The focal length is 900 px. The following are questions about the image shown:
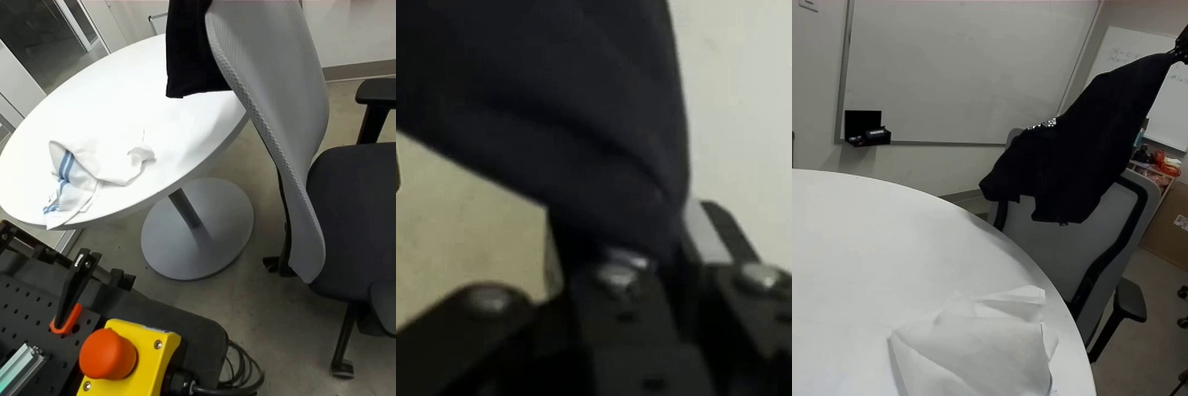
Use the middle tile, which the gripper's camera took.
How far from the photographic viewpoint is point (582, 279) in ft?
0.438

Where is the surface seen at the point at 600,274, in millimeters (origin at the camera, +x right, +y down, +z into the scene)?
(1, 11, 133)

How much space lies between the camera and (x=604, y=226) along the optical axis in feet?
0.482

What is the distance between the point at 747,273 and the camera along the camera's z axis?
0.451 feet

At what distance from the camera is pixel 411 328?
11.1cm

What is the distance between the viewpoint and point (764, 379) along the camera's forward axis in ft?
0.407

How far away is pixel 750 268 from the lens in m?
0.138

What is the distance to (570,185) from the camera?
5.95 inches

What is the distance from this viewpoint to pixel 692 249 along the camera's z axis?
14.7cm

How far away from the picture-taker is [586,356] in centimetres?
11.4
